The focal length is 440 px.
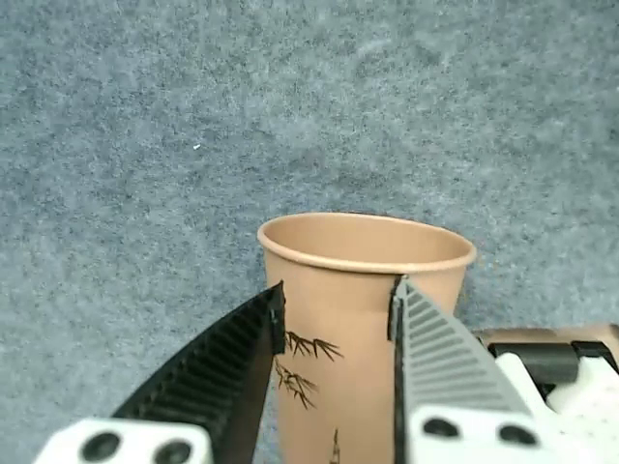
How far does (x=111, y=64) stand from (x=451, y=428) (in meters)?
0.178

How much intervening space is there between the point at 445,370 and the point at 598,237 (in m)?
0.128

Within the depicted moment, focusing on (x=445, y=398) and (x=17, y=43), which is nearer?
(x=445, y=398)

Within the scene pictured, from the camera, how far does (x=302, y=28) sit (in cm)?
16.5

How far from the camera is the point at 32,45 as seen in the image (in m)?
0.178

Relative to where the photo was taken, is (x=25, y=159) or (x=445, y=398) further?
(x=25, y=159)

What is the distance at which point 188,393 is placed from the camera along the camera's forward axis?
3.51 inches

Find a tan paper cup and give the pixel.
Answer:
[363,271]

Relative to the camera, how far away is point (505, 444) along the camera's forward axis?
7.2 cm

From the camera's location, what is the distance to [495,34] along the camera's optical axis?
0.158 meters

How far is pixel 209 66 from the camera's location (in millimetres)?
174

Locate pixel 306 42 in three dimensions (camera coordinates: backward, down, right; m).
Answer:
(-0.167, -0.072, -0.001)

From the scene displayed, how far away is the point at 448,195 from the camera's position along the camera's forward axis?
0.181 metres

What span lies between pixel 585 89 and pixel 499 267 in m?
0.076

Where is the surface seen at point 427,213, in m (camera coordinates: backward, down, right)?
(-0.184, -0.008, 0.050)

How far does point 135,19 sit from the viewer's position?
0.560 ft

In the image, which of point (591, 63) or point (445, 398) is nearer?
point (445, 398)
